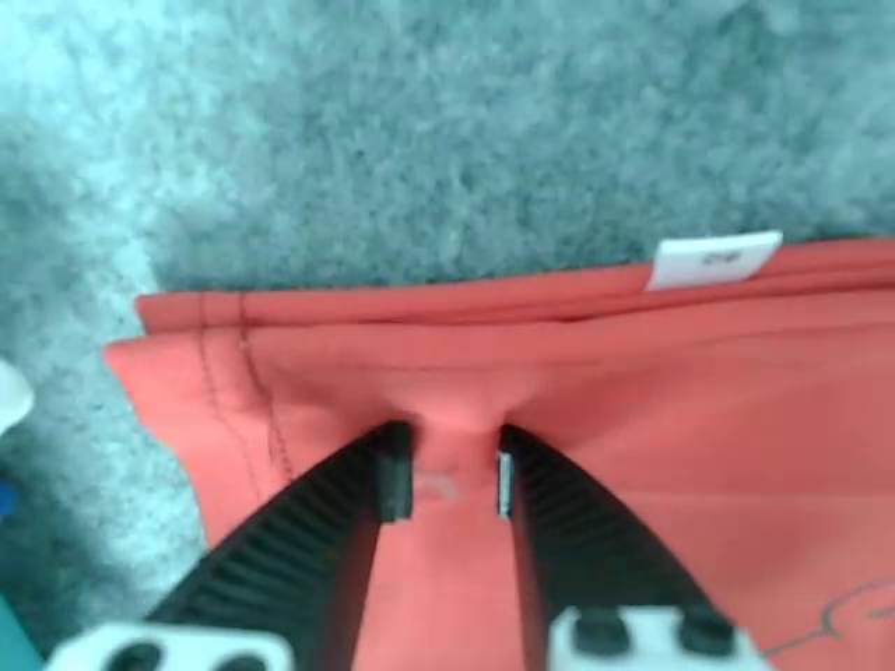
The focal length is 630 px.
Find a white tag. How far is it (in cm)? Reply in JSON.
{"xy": [716, 259], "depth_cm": 10.8}
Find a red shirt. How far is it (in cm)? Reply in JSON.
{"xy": [671, 392], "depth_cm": 11.9}
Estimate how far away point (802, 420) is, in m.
0.12
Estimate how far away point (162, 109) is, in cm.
9.8
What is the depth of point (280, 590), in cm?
8.6
